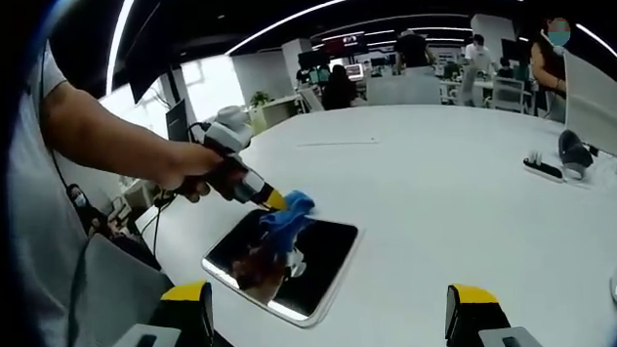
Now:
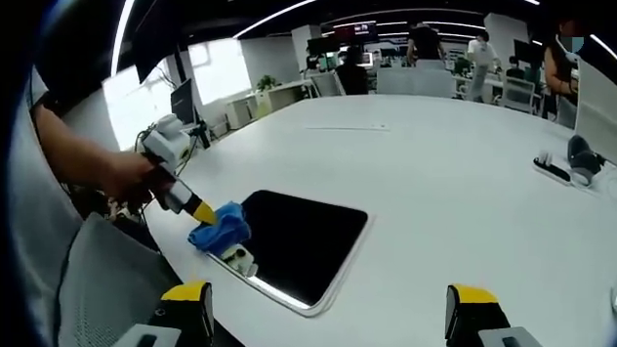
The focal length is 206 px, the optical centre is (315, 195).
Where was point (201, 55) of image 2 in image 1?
[194, 73]
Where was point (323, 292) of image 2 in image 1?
[317, 304]
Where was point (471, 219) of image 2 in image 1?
[461, 224]
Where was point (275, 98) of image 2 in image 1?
[269, 113]
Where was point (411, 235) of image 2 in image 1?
[402, 244]
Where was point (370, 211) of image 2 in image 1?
[360, 226]
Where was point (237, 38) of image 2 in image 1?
[229, 55]
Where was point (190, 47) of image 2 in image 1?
[183, 65]
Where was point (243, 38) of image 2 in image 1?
[235, 54]
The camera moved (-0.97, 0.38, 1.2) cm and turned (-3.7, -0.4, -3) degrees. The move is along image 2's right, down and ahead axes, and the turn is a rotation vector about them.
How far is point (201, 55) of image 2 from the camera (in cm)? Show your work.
Match in image 1: (194, 73)
Lens distortion: too large to triangulate
Estimated depth ≈ 339.9 cm
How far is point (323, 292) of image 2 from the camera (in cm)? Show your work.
Match in image 1: (317, 304)
Lens distortion: too large to triangulate
Estimated depth ≈ 19.5 cm
